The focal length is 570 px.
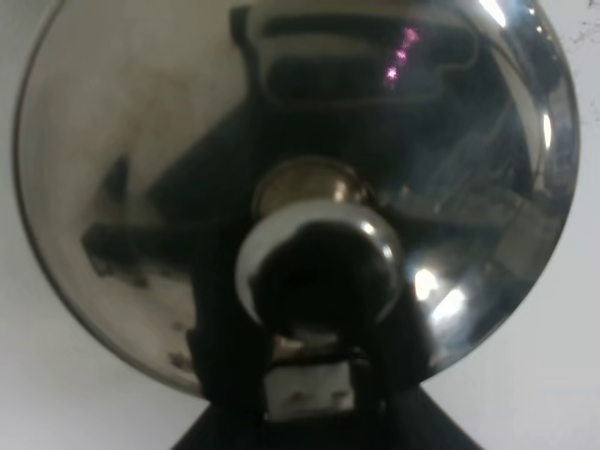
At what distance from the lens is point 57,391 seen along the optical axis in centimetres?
20.5

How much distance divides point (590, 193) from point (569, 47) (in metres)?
0.047

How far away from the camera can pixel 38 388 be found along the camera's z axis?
0.670 feet

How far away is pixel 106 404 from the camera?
0.209 meters

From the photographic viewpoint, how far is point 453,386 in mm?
212

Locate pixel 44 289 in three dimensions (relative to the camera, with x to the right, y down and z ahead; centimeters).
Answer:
(-8.1, 2.1, 18.4)

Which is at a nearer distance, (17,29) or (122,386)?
(17,29)

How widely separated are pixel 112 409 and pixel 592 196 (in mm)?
179

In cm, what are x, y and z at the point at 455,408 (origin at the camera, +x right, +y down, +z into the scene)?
(5.9, 7.0, 21.6)

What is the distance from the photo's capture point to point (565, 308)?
19.8 centimetres

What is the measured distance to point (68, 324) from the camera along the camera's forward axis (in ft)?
0.629

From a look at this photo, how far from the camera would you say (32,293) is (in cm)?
18.5

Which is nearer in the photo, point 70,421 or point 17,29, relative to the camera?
point 17,29

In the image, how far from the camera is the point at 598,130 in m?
0.166

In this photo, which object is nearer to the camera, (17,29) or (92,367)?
(17,29)

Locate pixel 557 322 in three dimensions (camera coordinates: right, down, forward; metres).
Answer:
(0.090, 0.035, 0.201)

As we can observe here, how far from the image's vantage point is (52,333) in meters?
0.193

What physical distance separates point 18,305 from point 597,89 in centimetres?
18.8

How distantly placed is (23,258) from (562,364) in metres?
0.188
